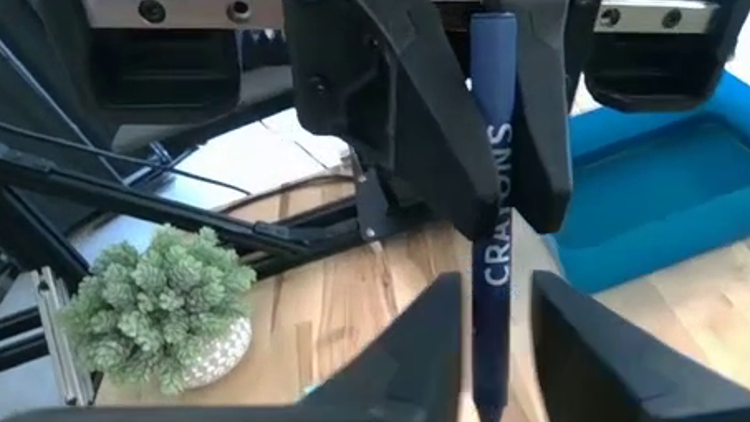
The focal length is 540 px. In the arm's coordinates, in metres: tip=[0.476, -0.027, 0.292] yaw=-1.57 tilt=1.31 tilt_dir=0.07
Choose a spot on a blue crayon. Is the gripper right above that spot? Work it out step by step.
Blue crayon: pixel (494, 234)
Where the gripper would land: (504, 293)
Offset right in the image ≈ 0.002 m
Offset up in the image ≈ -0.002 m
Image right, in the arm's axes = (cos(yaw), sin(yaw)) = (cos(-1.57), sin(-1.57)) = (0.001, -1.000)
Image up, in the arm's axes = (-sin(yaw), cos(yaw)) = (1.000, 0.001)
Move = offset right * image right + offset up * image up = 0.002 * (0.001, -1.000) + (-0.002) * (1.000, 0.001) = (-0.002, -0.002) m
New position = tip + move = (0.476, -0.027) + (-0.002, -0.002) = (0.474, -0.029) m
Distance to move = sqrt((-0.002)^2 + (-0.002)^2) = 0.003 m
Lined up (within 0.02 m)? 0.003 < 0.02, so yes
